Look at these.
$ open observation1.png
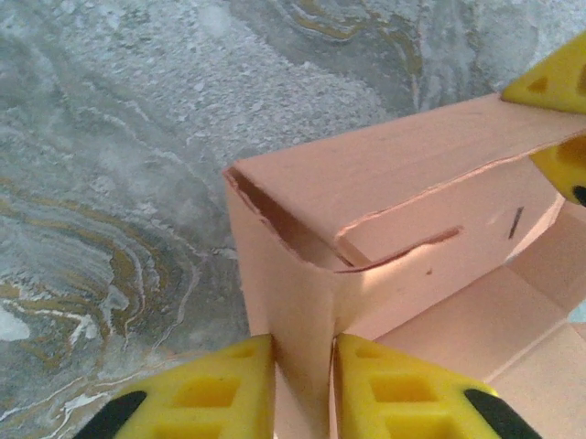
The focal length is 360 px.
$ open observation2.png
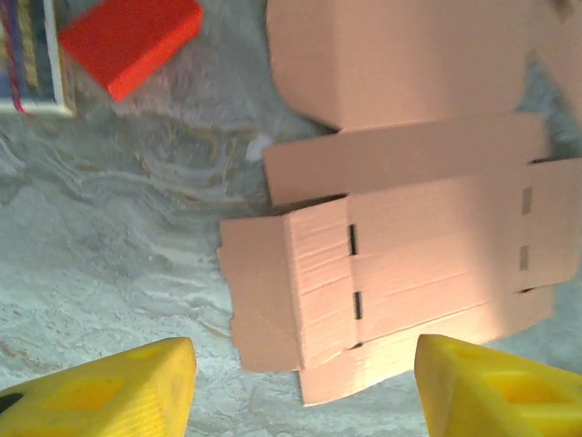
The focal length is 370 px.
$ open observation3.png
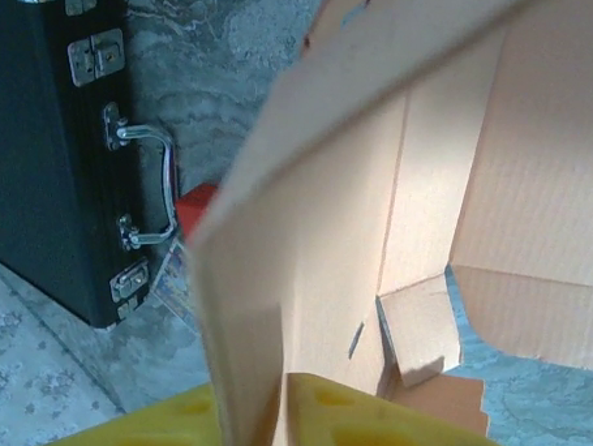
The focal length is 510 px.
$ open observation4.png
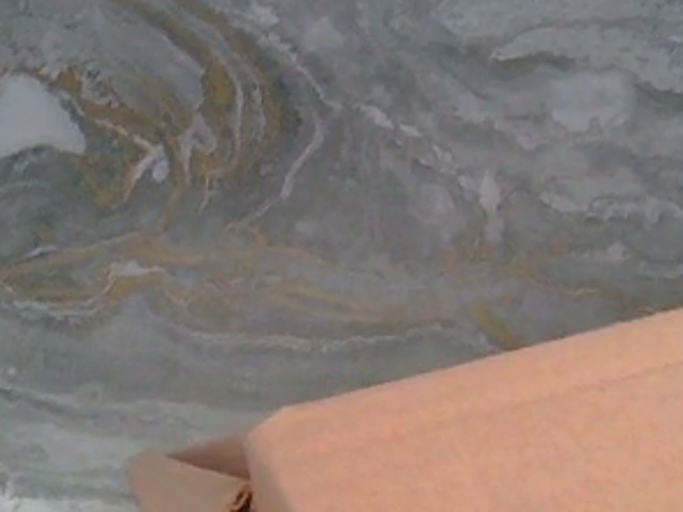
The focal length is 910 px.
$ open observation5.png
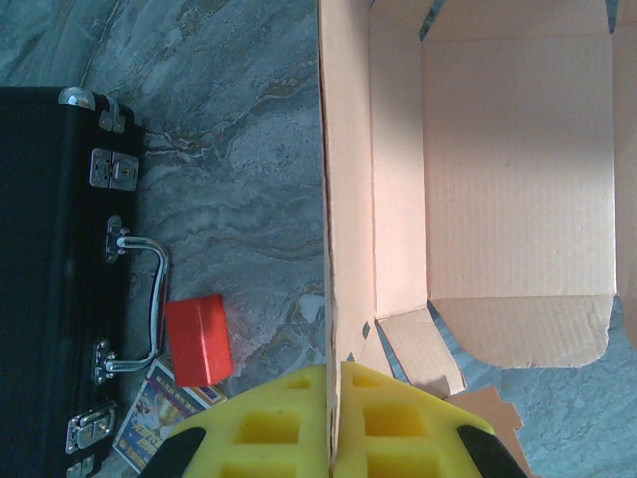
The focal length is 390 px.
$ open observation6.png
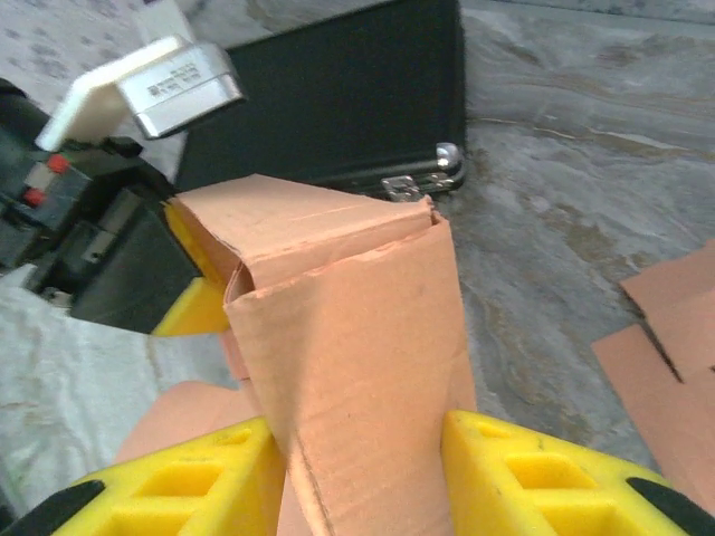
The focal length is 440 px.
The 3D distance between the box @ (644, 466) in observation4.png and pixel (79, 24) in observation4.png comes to six inches.
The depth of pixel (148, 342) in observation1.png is five inches.
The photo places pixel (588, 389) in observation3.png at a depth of eleven inches.
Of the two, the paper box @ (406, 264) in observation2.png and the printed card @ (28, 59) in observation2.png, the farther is the paper box.
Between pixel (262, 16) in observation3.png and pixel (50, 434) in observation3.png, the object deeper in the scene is pixel (50, 434) in observation3.png.
